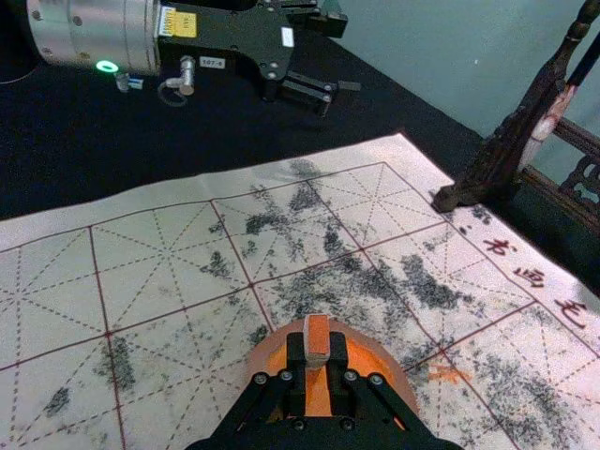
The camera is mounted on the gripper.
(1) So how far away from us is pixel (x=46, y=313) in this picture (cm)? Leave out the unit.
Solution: 24.0
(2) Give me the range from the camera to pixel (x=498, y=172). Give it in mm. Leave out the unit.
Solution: 338
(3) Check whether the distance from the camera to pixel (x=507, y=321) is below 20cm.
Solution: no
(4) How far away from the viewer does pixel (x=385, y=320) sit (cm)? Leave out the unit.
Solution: 26.3
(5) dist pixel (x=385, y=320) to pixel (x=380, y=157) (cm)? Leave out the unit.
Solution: 20.9
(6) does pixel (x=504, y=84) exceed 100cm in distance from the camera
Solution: no
